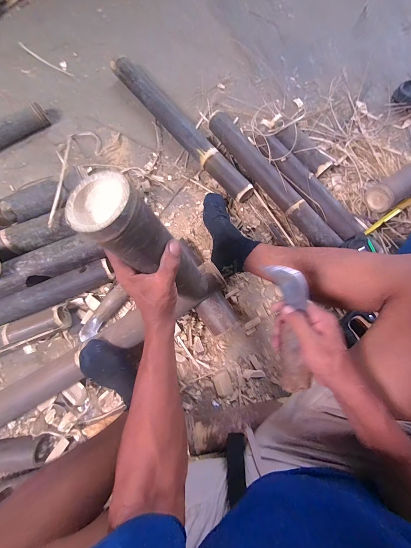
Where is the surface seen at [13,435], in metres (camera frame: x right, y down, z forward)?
(-0.474, 0.399, 0.588)

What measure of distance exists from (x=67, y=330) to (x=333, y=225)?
0.76 metres

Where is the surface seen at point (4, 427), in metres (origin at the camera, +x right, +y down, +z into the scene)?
(-0.498, 0.380, 0.590)

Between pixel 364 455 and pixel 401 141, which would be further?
pixel 401 141

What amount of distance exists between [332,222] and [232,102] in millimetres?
498

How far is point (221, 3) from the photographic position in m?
0.86

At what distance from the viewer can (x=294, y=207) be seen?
648mm

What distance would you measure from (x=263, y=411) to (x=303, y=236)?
477mm

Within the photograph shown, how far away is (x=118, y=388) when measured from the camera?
52.6 centimetres

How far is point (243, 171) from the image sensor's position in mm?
709

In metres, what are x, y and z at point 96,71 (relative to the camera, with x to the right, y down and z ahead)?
(-0.368, -0.687, 0.806)

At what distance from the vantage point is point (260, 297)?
2.149ft

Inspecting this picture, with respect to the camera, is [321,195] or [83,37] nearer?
[321,195]

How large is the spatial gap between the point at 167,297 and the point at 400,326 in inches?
13.27

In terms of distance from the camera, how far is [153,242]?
0.899ft

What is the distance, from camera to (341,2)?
84.0 centimetres

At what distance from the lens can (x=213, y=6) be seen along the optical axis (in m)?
0.85

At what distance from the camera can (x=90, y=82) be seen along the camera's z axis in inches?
31.32

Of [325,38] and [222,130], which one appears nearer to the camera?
[222,130]

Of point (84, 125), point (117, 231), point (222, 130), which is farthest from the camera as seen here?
point (84, 125)

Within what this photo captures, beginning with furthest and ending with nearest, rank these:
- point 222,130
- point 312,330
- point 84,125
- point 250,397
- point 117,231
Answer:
point 84,125 > point 222,130 > point 250,397 > point 312,330 > point 117,231

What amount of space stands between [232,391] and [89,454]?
0.34 m

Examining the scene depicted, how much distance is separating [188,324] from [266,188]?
17.45 inches
